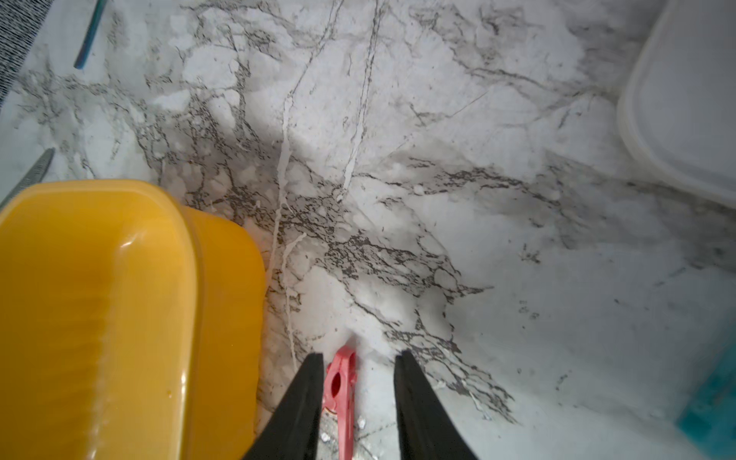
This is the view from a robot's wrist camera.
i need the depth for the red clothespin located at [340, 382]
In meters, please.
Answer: 0.139
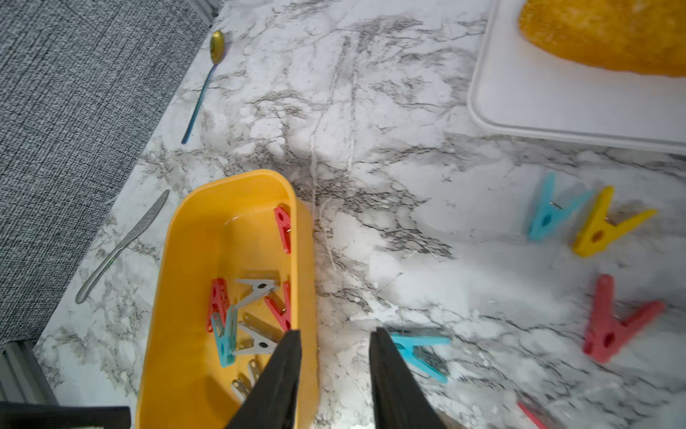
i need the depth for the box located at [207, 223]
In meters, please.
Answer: 0.299
